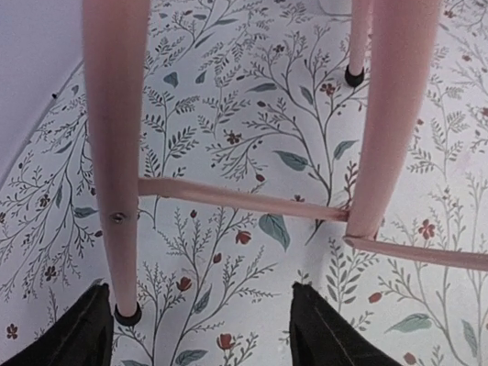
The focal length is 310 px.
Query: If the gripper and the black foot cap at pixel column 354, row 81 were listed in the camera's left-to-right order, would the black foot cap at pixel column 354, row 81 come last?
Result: Yes
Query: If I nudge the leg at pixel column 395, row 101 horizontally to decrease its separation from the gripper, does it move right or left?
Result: Left
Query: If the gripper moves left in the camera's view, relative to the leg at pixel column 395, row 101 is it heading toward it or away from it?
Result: Away from it
